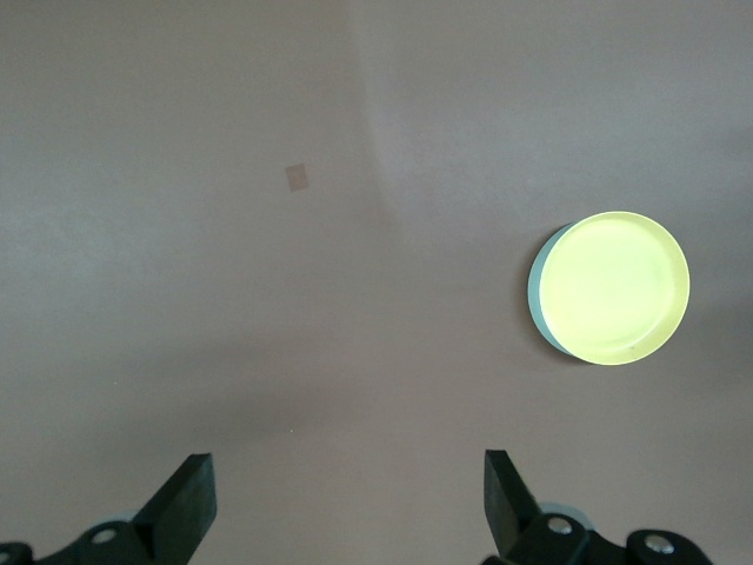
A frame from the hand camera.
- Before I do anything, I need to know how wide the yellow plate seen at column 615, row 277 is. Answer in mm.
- About 184 millimeters, judging by the image.
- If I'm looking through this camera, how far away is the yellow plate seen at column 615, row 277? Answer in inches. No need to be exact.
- 22 inches or so.
